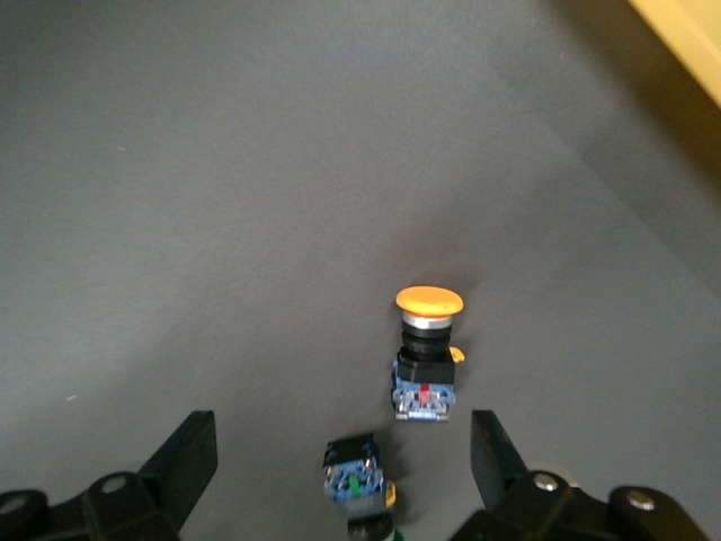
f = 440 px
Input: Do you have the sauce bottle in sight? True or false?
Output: False.
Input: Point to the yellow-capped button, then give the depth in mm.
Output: (428, 344), 248 millimetres
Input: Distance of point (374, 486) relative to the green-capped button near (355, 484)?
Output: 12 millimetres.
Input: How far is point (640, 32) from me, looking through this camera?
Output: 240 millimetres.
